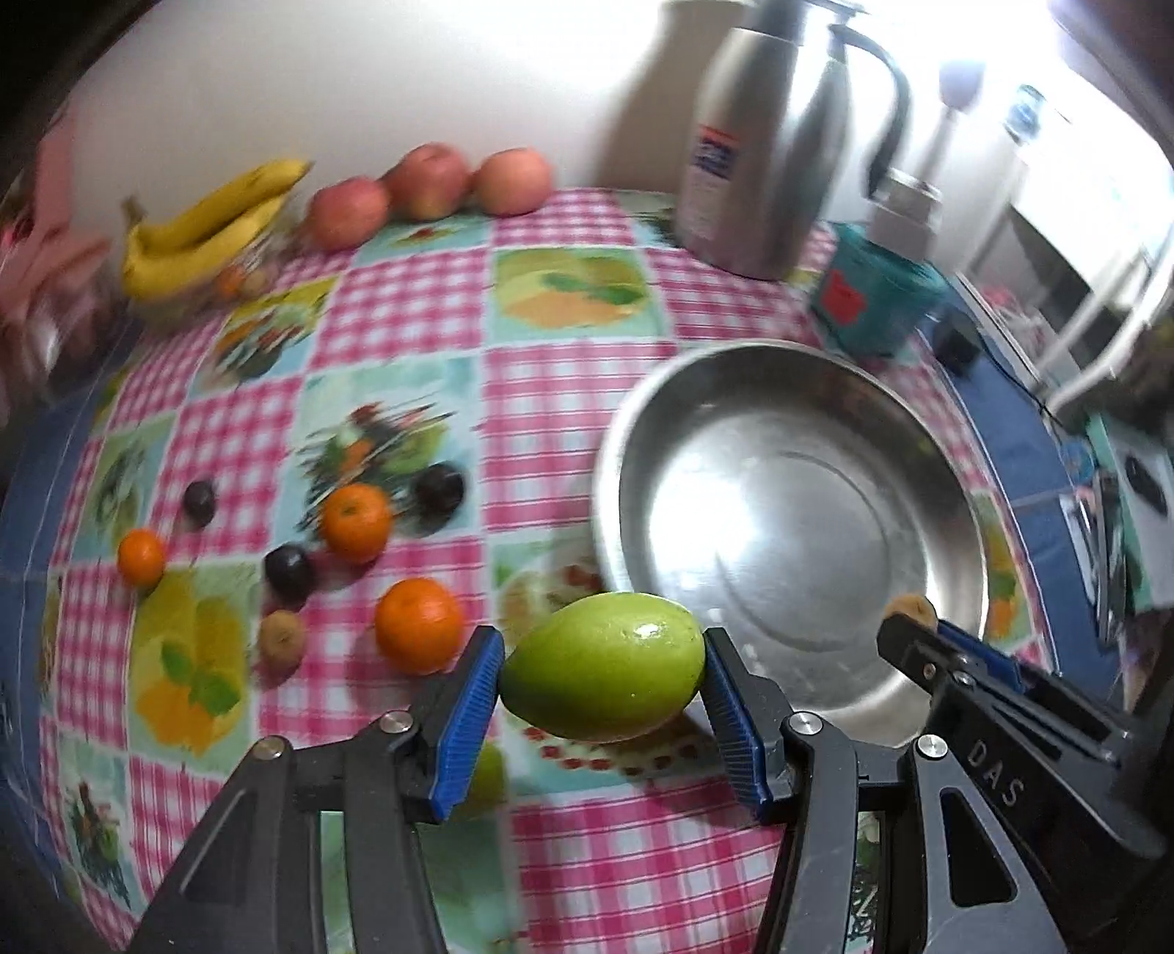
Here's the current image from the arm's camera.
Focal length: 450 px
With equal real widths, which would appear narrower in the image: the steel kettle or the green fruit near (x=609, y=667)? the steel kettle
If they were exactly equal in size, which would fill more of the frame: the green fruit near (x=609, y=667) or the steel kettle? the green fruit
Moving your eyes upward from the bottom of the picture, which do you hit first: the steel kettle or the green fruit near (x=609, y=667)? the green fruit
